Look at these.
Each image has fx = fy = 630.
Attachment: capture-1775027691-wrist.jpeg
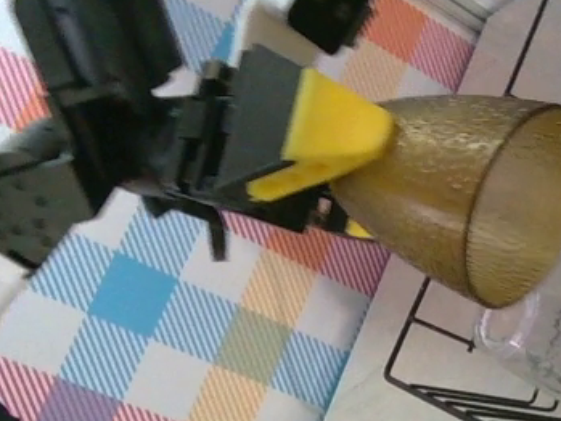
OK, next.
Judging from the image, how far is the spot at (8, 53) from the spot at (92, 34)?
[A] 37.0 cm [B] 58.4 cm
[B] 58.4 cm
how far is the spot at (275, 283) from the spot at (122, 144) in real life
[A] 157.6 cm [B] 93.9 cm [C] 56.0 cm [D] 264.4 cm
[C] 56.0 cm
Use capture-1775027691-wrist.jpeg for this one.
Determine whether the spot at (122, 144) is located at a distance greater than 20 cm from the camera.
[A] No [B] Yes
[B] Yes
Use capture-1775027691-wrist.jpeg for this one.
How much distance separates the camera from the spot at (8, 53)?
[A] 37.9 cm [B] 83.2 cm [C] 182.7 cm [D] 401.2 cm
[B] 83.2 cm
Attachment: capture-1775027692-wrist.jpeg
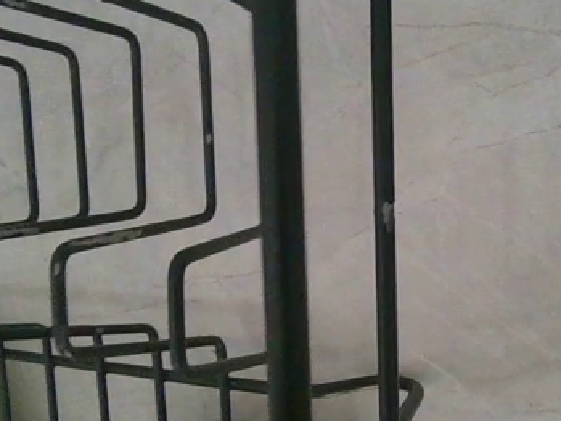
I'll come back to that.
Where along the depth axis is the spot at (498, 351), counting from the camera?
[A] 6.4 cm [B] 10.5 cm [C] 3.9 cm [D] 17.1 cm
[D] 17.1 cm
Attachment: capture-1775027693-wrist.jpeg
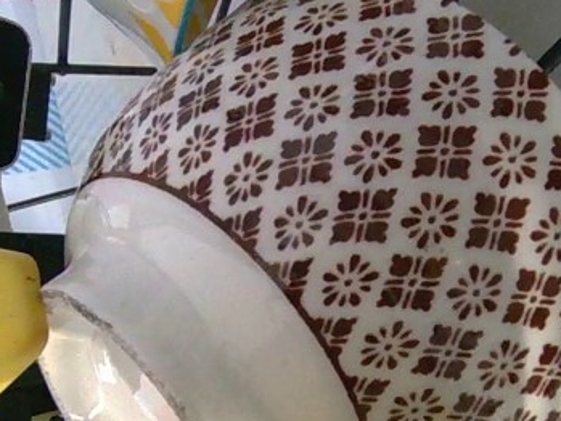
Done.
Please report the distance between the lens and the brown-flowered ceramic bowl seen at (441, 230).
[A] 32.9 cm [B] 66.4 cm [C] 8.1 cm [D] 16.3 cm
[C] 8.1 cm
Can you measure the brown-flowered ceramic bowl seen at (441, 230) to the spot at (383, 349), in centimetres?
1.7 cm.
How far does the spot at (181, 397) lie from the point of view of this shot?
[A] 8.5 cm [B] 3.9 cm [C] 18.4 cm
[A] 8.5 cm
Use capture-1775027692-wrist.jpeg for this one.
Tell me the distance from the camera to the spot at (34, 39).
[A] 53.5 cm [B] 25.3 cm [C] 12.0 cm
[B] 25.3 cm
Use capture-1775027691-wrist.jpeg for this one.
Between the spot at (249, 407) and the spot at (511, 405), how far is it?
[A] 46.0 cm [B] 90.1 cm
[A] 46.0 cm
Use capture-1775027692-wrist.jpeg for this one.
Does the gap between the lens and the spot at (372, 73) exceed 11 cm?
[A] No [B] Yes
[B] Yes
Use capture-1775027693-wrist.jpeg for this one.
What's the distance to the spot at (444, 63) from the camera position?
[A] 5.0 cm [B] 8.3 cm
[B] 8.3 cm
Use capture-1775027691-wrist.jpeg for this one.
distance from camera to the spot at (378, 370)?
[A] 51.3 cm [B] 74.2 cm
[B] 74.2 cm
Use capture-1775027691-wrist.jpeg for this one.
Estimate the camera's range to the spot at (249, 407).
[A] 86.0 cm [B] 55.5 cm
[A] 86.0 cm
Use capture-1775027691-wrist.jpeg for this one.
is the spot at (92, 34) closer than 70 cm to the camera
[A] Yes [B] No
[A] Yes
